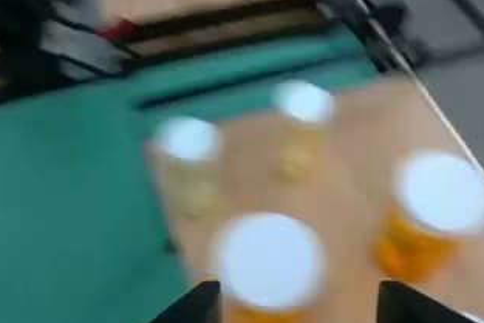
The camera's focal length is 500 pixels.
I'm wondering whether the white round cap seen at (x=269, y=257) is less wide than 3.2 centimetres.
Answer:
nope
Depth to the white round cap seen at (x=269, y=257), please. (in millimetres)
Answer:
213 millimetres
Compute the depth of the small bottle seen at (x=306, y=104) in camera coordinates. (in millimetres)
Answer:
265 millimetres
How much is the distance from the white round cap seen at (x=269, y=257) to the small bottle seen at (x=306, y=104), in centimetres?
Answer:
9.6 centimetres
